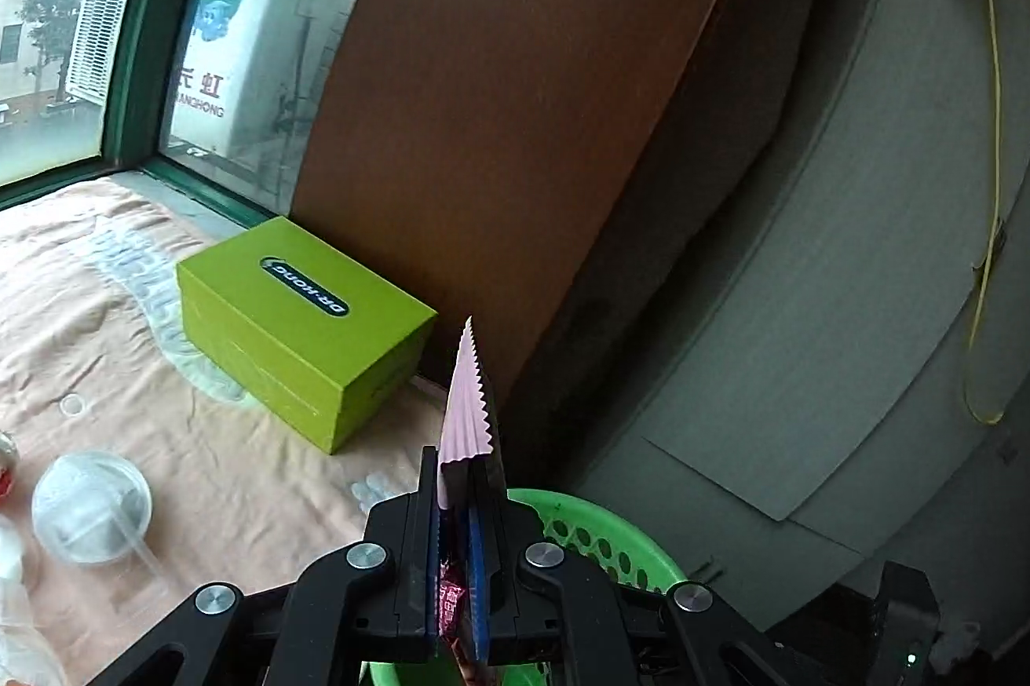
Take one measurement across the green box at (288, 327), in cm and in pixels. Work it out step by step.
Physical size ~ 16.0 cm
Endpoints: (241, 387), (346, 255)
Size in the image = sqrt((346 - 241)**2 + (387 - 255)**2) = 169 px
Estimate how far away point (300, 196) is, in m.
0.48
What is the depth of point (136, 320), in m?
0.43
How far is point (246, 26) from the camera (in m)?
0.77
